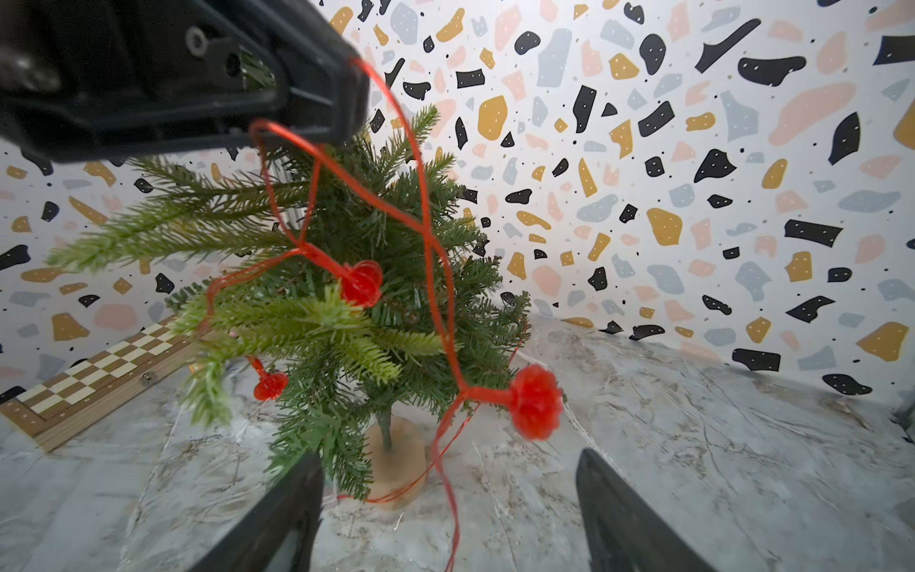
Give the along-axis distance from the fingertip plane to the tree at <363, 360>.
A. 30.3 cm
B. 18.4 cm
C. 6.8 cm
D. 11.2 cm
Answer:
C.
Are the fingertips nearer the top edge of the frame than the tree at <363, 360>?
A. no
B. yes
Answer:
A.
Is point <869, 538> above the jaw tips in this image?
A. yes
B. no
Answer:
B.
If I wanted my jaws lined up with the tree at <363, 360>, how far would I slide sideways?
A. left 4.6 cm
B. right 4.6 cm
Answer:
A.
